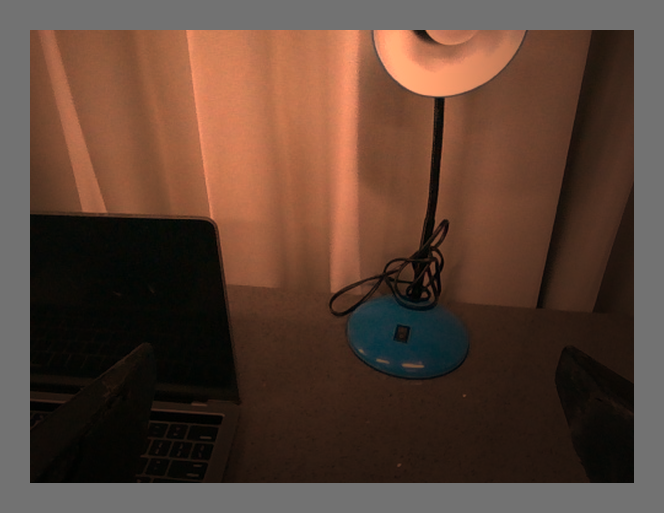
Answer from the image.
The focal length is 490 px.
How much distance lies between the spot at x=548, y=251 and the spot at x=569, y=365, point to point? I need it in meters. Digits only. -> 0.567
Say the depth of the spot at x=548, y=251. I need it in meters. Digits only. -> 0.620
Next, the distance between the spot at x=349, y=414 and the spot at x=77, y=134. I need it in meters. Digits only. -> 0.446
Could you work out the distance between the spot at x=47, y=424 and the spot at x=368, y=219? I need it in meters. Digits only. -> 0.542
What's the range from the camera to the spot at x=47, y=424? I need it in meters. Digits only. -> 0.072
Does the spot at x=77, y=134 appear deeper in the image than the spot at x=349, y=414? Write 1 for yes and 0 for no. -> 1
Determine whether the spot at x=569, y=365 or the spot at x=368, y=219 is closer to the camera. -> spot at x=569, y=365
